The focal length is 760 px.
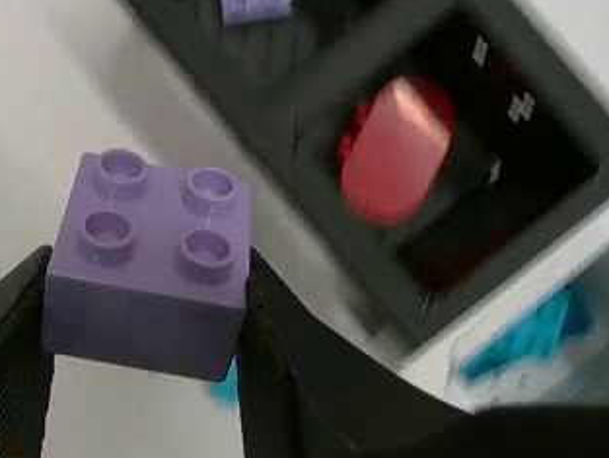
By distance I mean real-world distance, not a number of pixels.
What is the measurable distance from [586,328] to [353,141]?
0.446 ft

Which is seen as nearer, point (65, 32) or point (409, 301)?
point (409, 301)

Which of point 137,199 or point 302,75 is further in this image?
point 302,75

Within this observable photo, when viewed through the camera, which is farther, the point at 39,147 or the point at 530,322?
the point at 39,147

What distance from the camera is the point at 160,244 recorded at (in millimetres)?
137

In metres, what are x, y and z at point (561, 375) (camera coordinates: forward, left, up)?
(0.394, -0.121, -0.069)

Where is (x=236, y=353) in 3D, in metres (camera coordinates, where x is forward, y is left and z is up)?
(0.146, 0.013, -0.023)

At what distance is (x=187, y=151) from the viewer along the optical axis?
0.40 meters

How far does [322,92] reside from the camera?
0.27m

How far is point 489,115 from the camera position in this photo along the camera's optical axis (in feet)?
1.10

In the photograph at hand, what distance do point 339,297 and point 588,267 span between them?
0.398ft

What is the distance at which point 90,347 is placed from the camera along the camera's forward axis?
5.27 inches

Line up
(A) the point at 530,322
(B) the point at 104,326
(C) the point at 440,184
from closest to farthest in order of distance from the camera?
(B) the point at 104,326 < (A) the point at 530,322 < (C) the point at 440,184

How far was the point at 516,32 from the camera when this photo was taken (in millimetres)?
273

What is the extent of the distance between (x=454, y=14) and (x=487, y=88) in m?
0.04

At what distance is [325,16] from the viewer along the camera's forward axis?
37.9 centimetres

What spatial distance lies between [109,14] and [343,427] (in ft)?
1.18

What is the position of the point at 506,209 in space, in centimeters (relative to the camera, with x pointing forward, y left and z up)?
(32.0, -7.9, 0.8)

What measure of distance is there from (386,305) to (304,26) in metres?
0.17

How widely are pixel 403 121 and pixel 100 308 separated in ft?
0.77

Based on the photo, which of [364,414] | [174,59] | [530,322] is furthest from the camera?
[530,322]

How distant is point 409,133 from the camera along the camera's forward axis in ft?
1.13

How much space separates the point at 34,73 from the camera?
1.268 feet
